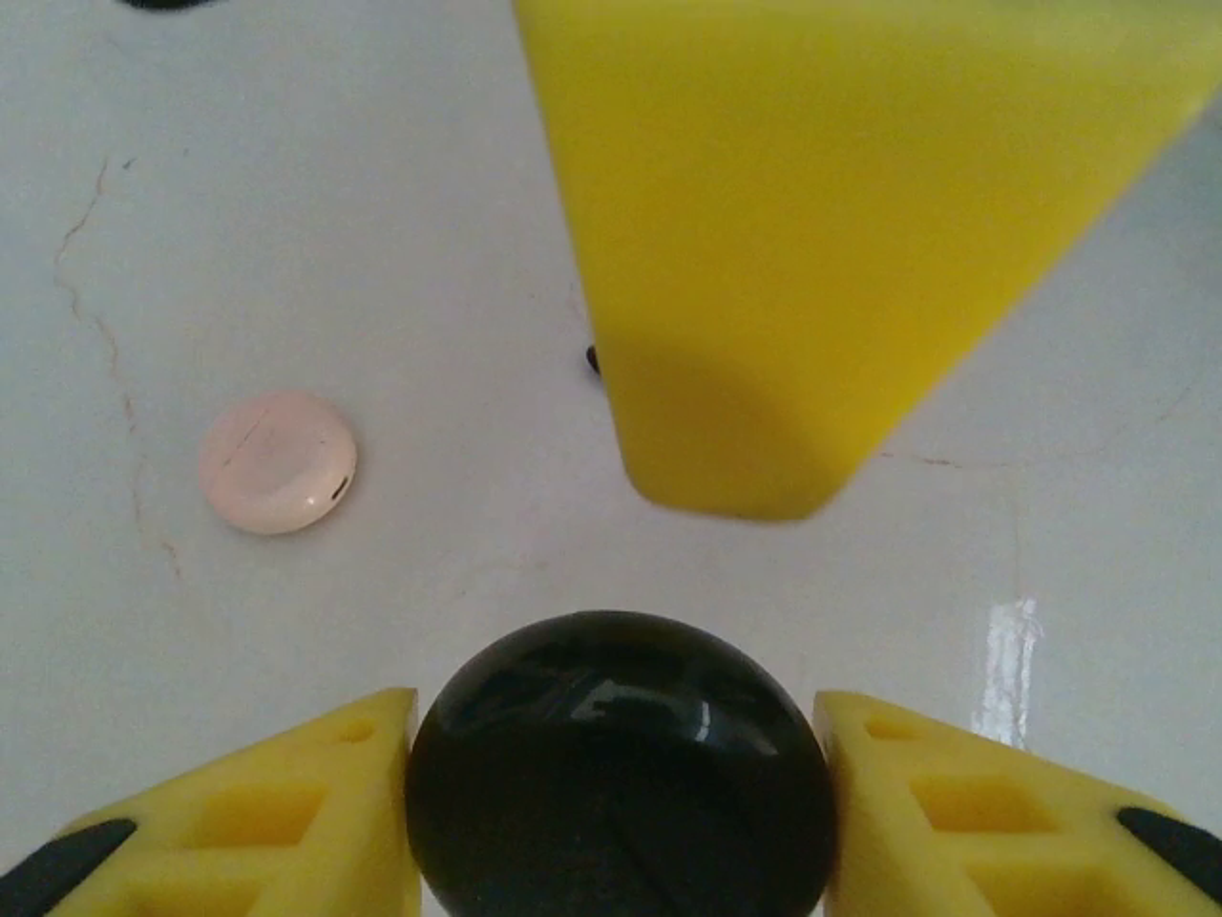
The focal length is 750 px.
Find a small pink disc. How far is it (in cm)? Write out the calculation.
Pixel: (277, 457)
Edge pixels: (212, 506), (342, 419)
Size in the image = sqrt((342 - 212)^2 + (506 - 419)^2) = 156 px
Real size: about 4.8 cm
Depth = focal length * real size / size in the image = 750 * 4.8 / 156 = 23.1 cm
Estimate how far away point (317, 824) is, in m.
0.062
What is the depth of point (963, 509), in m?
0.250
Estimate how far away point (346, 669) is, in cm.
22.5
